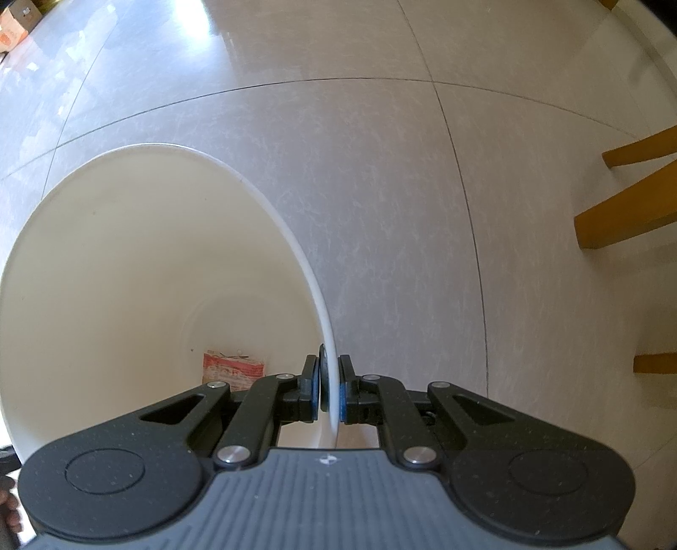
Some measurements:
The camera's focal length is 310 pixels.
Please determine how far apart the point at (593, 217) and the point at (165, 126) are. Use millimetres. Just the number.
715

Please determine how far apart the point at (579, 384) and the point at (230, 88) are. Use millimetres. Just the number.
754

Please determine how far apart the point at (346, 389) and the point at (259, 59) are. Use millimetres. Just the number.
567

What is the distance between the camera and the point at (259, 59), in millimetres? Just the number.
425

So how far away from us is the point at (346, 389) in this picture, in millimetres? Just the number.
98

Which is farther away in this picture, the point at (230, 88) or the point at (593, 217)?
point at (230, 88)

